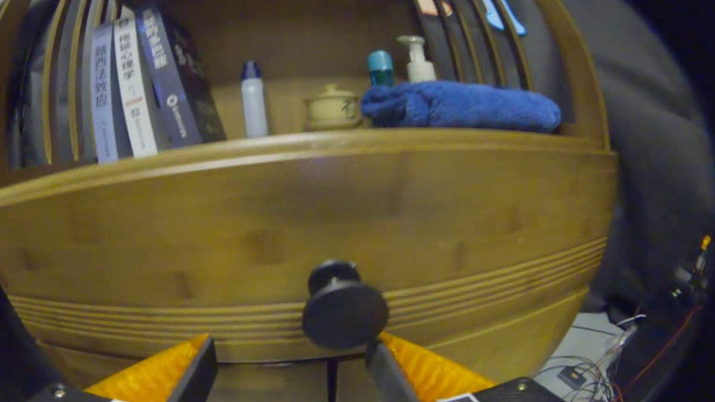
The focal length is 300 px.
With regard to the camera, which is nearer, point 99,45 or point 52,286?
point 52,286

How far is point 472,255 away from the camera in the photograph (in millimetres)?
167

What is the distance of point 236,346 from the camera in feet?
0.47

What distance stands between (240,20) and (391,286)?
549 mm

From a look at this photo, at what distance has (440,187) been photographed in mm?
152

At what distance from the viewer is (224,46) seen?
42.1cm

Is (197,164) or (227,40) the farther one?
(227,40)

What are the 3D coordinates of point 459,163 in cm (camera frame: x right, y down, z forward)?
(5.5, -2.3, 15.2)

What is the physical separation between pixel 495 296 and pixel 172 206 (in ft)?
0.67

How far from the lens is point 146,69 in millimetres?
271

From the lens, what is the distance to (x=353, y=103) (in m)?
0.39

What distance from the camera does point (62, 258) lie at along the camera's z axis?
0.350 ft

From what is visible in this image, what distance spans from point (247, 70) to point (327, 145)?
31.8 cm

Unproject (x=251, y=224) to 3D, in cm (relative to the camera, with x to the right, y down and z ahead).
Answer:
(-4.9, 1.2, 13.3)

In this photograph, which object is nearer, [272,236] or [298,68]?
[272,236]

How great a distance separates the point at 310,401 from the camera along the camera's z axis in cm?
16.3

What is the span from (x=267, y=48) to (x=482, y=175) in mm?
460
